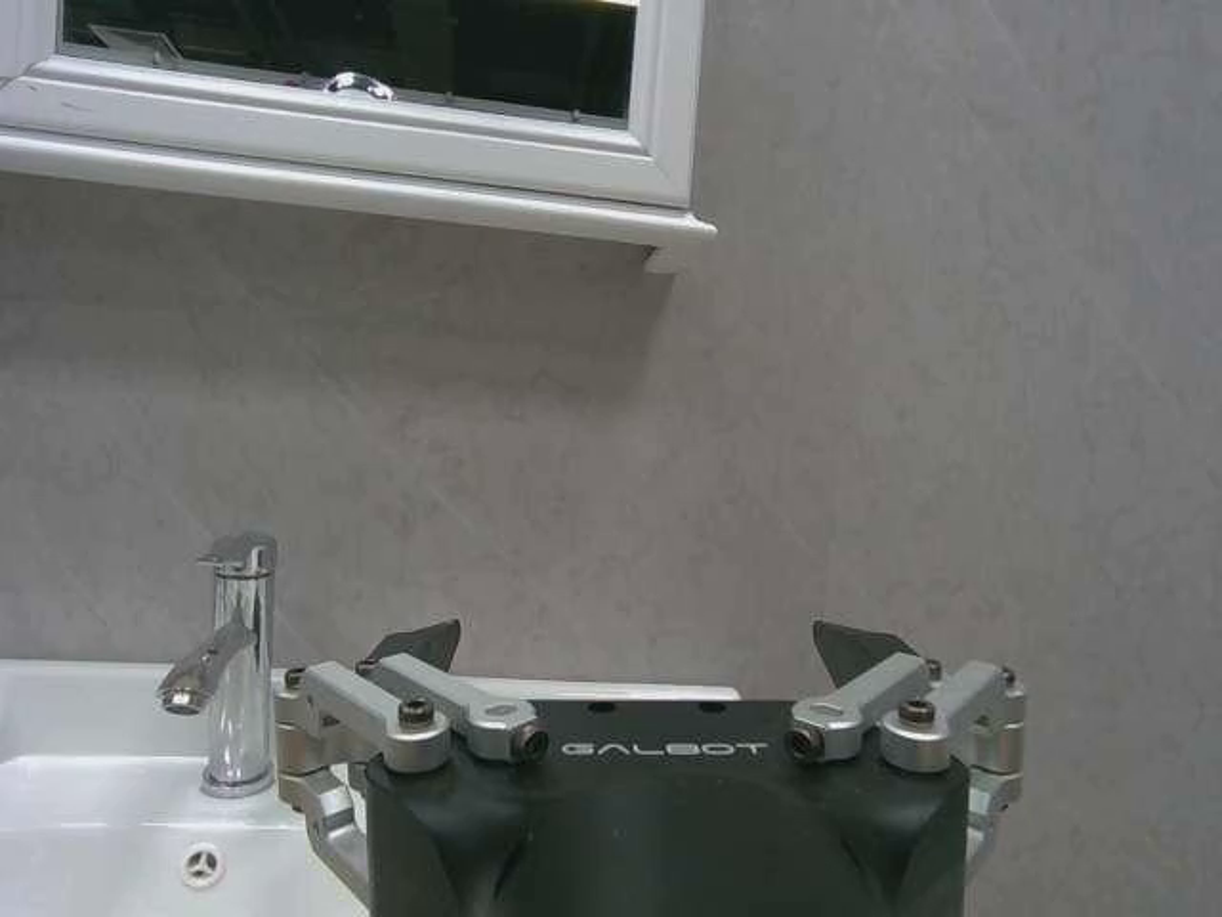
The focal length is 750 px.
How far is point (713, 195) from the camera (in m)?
0.657
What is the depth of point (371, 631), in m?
0.641
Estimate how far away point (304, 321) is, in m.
0.619
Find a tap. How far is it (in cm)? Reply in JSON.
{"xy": [205, 669], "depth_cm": 46.9}
